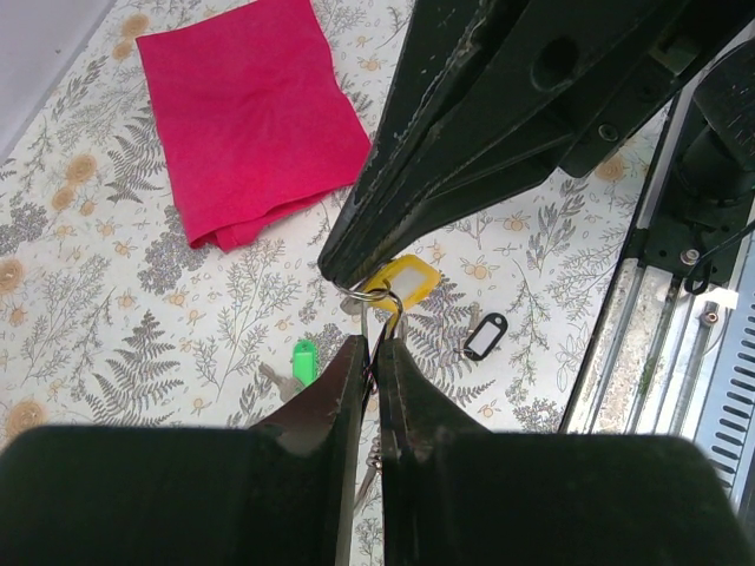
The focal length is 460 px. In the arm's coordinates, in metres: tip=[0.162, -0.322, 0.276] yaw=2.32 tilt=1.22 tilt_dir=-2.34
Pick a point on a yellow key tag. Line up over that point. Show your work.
Yellow key tag: at (413, 280)
Where the gripper would land: (418, 412)
Offset right in the picture ≈ 0.016 m
Offset up in the picture ≈ 0.021 m
Picture right, in the arm's axes = (cos(yaw), sin(yaw)) = (cos(2.32), sin(2.32)) = (-0.681, 0.732)
Picture up, in the arm's axes = (-sin(yaw), cos(yaw)) = (-0.732, -0.681)
Move = offset right × picture right + offset up × picture up = 0.016 × (-0.681, 0.732) + 0.021 × (-0.732, -0.681) = (-0.026, -0.003) m
New position = tip + move = (0.162, -0.322) + (-0.026, -0.003) = (0.136, -0.325) m
Distance to move = √((-0.026)² + (-0.003)²) = 0.026 m
Lined up already (within 0.02 m)? 0.026 ≥ 0.02, so no
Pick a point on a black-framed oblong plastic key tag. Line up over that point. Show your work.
Black-framed oblong plastic key tag: at (480, 342)
Where the gripper would land: (418, 412)
Offset right in the picture ≈ 0.056 m
Offset up in the picture ≈ 0.059 m
Picture right, in the arm's axes = (cos(yaw), sin(yaw)) = (cos(2.32), sin(2.32)) = (-0.681, 0.732)
Picture up, in the arm's axes = (-sin(yaw), cos(yaw)) = (-0.732, -0.681)
Move = offset right × picture right + offset up × picture up = 0.056 × (-0.681, 0.732) + 0.059 × (-0.732, -0.681) = (-0.081, 0.001) m
New position = tip + move = (0.162, -0.322) + (-0.081, 0.001) = (0.081, -0.321) m
Distance to move = √((-0.081)² + 0.001²) = 0.081 m
Lined up already (within 0.02 m)? 0.081 ≥ 0.02, so no
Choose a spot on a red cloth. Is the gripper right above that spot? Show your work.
Red cloth: at (261, 132)
Where the gripper would land: (418, 412)
Offset right in the picture ≈ -0.155 m
Offset up in the picture ≈ 0.287 m
Picture right, in the arm's axes = (cos(yaw), sin(yaw)) = (cos(2.32), sin(2.32)) = (-0.681, 0.732)
Picture up, in the arm's axes = (-sin(yaw), cos(yaw)) = (-0.732, -0.681)
Move = offset right × picture right + offset up × picture up = -0.155 × (-0.681, 0.732) + 0.287 × (-0.732, -0.681) = (-0.105, -0.309) m
New position = tip + move = (0.162, -0.322) + (-0.105, -0.309) = (0.057, -0.631) m
Distance to move = √((-0.105)² + (-0.309)²) = 0.326 m
Lined up (within 0.02 m)? 0.326 ≥ 0.02, so no
